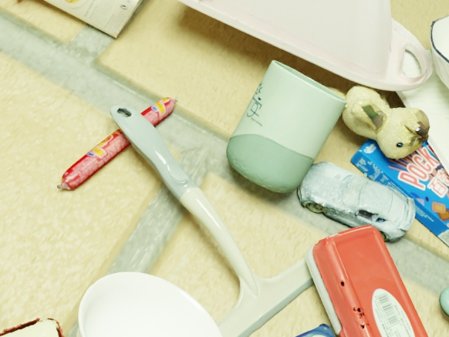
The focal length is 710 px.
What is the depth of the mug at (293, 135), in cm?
68.9
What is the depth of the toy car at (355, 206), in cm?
71.4
